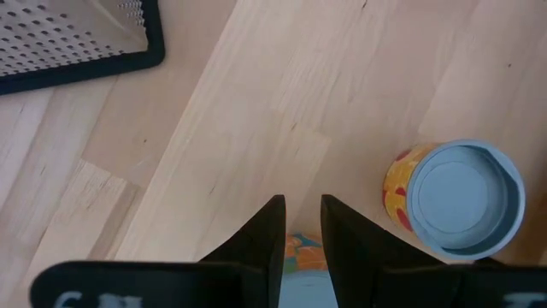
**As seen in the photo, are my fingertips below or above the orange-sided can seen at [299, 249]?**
above

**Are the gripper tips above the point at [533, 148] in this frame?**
no

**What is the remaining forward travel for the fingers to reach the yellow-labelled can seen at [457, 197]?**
1.7 inches

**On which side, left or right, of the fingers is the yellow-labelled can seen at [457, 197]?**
right

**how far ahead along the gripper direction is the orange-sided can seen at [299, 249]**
1.2 inches

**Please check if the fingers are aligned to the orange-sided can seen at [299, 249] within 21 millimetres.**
no

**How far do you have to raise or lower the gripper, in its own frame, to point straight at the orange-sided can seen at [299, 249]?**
down: 1.8 inches

